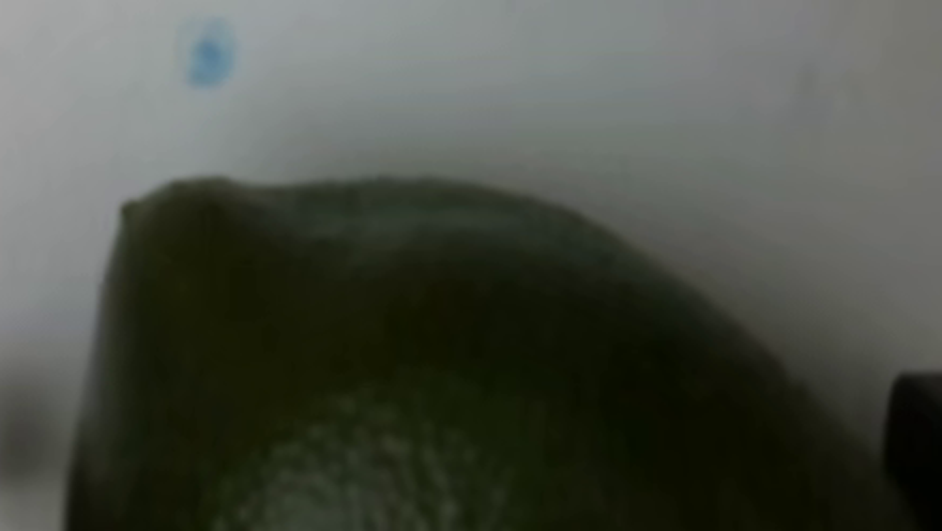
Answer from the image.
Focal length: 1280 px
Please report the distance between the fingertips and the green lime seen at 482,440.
Something like 3.8 cm.
